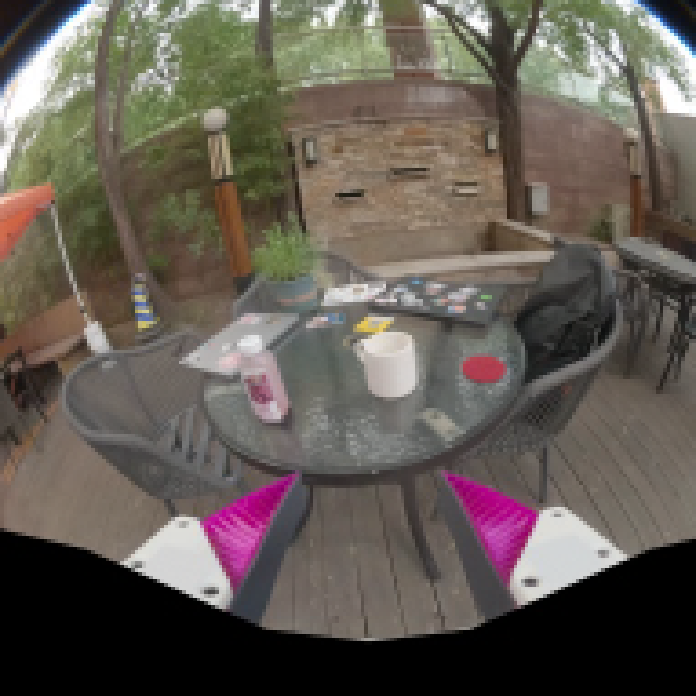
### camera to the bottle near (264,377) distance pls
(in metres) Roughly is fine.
0.5

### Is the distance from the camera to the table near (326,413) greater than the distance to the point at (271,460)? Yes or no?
Yes.

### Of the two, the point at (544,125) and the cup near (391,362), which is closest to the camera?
cup near (391,362)

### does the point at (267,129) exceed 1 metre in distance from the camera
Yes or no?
Yes.

